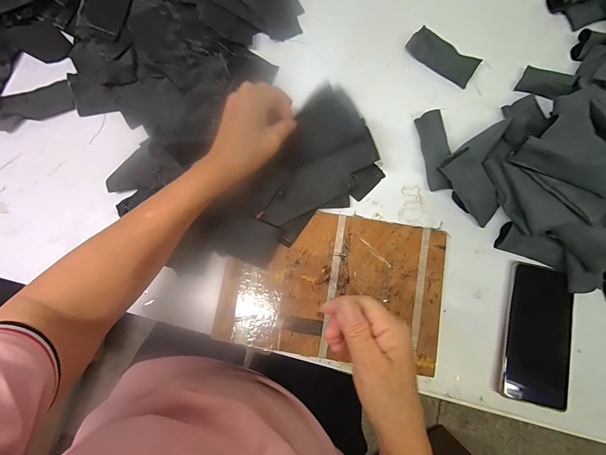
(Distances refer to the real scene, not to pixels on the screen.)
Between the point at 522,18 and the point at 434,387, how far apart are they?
0.55 meters

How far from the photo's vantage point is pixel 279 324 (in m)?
0.36

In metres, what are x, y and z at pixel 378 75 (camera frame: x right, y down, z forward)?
(0.110, -0.221, 0.427)

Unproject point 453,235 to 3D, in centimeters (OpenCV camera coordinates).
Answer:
(20.0, 1.0, 38.9)

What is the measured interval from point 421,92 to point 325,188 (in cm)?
20.9

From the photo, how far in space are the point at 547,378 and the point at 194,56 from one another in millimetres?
613

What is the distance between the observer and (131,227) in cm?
26.7

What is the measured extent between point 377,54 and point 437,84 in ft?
0.32

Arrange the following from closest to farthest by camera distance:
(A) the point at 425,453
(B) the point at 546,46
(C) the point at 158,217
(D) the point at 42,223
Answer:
(A) the point at 425,453 < (C) the point at 158,217 < (D) the point at 42,223 < (B) the point at 546,46

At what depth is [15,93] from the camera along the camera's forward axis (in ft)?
1.43

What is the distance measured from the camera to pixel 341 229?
0.38 m

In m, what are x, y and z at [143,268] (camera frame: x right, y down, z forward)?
(-0.152, 0.039, 0.278)

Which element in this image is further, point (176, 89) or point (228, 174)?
point (176, 89)

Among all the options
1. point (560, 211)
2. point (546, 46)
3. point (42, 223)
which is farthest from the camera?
point (546, 46)

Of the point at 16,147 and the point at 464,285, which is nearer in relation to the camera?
the point at 464,285

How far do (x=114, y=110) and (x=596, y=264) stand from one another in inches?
25.46

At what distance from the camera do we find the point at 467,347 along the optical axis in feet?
1.20

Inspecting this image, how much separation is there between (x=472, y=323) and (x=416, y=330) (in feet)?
0.25

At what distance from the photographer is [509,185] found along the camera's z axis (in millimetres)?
362

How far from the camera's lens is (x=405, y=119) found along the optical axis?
1.350 feet

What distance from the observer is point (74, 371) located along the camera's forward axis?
248 mm

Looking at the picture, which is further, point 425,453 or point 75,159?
point 75,159

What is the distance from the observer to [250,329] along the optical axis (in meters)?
0.36
